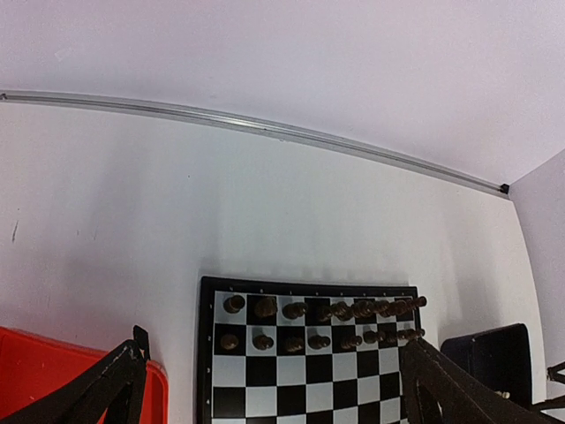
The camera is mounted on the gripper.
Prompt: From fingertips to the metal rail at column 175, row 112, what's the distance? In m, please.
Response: 0.393m

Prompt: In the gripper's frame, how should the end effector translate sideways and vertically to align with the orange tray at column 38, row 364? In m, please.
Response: left: 0.232m, down: 0.140m

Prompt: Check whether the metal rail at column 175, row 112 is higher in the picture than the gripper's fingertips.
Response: yes

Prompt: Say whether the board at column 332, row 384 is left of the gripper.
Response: no

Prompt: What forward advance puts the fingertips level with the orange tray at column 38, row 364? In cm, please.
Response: 5.6cm

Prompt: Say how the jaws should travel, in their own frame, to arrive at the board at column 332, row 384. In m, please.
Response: right: 0.062m, down: 0.203m, forward: 0.109m

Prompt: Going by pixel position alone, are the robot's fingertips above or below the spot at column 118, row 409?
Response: above

